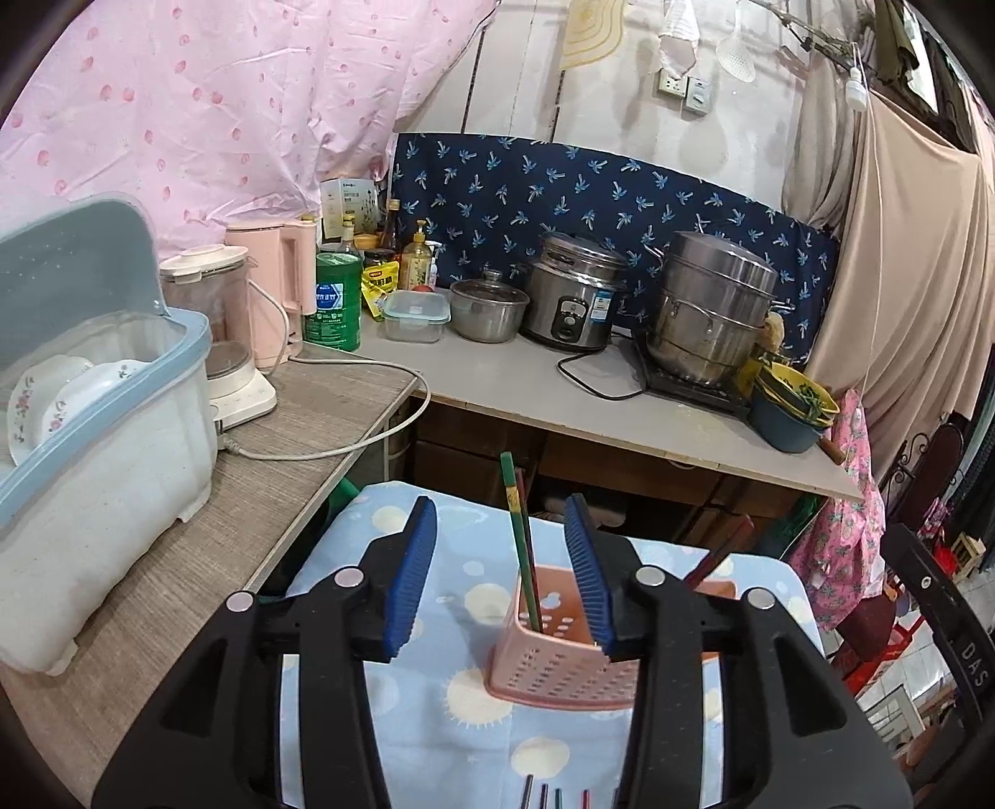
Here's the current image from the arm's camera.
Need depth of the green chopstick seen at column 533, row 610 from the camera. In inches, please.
It's roughly 9.8 inches from the lens.

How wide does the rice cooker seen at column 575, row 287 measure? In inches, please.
My estimate is 9.0 inches.

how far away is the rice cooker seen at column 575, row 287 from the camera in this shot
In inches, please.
Estimated at 32.4 inches.

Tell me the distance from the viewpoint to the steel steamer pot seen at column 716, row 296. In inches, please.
Around 26.9 inches.

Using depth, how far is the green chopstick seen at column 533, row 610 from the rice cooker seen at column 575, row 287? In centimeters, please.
Roughly 72.2 centimeters in a straight line.

